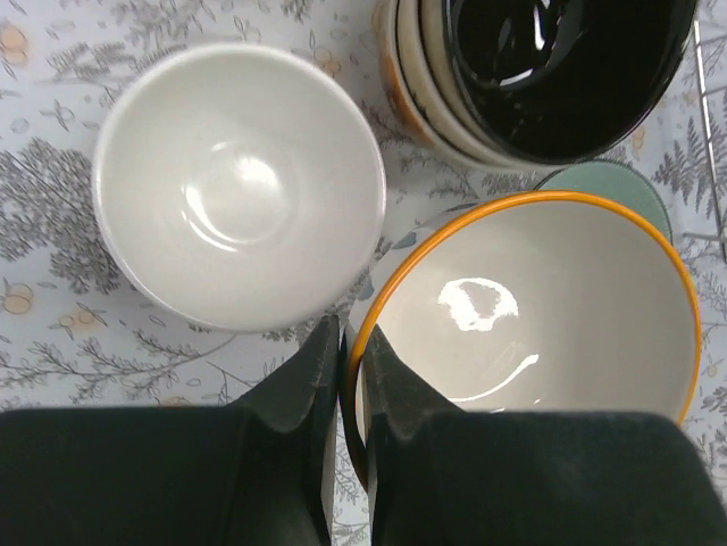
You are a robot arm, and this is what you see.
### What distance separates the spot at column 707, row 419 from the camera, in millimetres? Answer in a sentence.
The z-distance from the camera to the spot at column 707, row 419 is 360 millimetres.

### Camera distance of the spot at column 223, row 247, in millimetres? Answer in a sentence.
Along the camera's viewing axis, the spot at column 223, row 247 is 221 millimetres out.

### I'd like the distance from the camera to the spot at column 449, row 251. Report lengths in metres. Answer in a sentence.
The distance from the camera to the spot at column 449, row 251 is 0.161 metres.

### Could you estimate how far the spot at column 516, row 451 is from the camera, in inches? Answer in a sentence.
The spot at column 516, row 451 is at a depth of 1.3 inches.

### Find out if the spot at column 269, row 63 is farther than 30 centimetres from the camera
nope

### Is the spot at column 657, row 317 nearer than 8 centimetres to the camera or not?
nope

